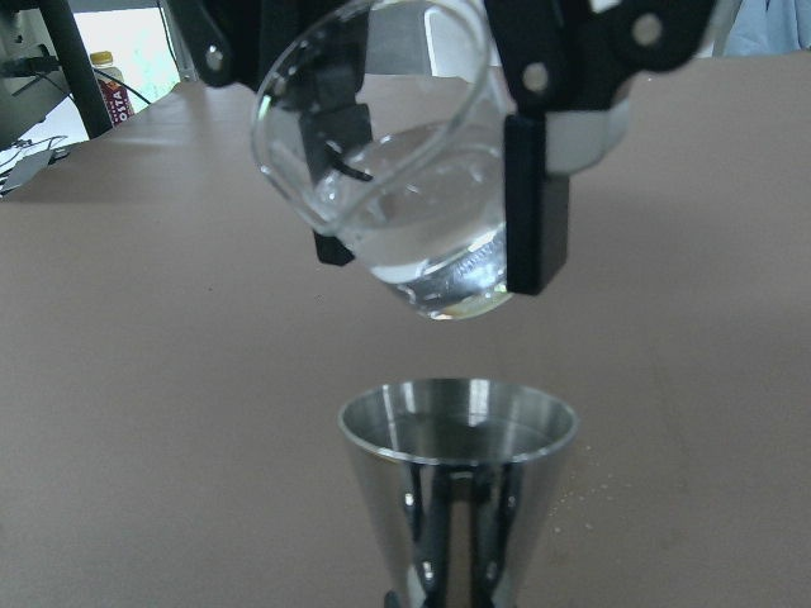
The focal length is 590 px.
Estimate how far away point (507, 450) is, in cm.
15.0
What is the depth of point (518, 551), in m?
0.12
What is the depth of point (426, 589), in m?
0.12
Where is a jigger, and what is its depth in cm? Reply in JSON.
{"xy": [456, 469], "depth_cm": 10.9}
